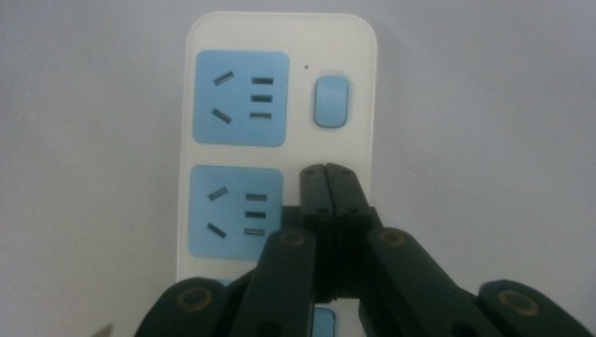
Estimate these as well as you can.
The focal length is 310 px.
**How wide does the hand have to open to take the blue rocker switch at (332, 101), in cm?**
1.1 centimeters

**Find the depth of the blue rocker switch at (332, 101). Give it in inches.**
4.2 inches

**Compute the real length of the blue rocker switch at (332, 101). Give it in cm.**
1.8 centimeters

